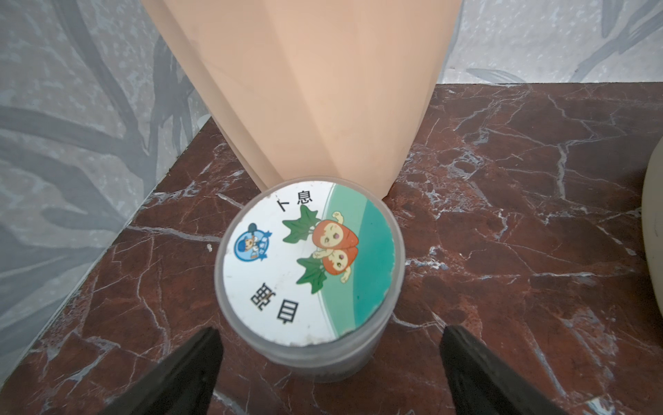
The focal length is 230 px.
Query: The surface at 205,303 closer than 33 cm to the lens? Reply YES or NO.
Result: YES.
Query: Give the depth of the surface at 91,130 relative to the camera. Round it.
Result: Its depth is about 26 cm.
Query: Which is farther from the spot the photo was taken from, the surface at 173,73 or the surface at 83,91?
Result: The surface at 173,73, by depth.
